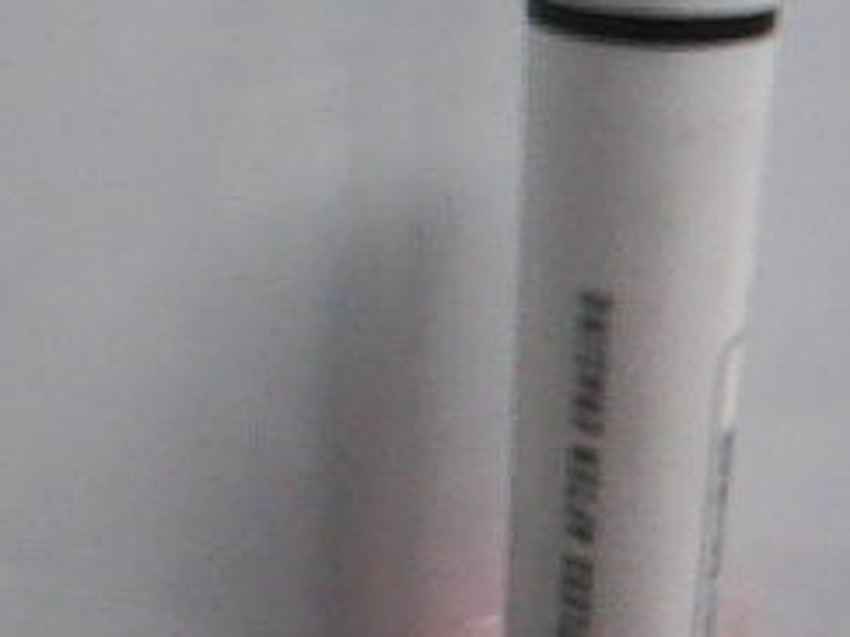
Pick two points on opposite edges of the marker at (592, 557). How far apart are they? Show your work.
Real span ≈ 1.3 cm
Edge pixels: (513, 553), (719, 565)
Span in the image = √((719 - 513)² + (565 - 553)²) = 206 px
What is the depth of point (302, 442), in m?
0.128
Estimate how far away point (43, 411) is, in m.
0.118
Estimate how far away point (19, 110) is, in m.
0.109
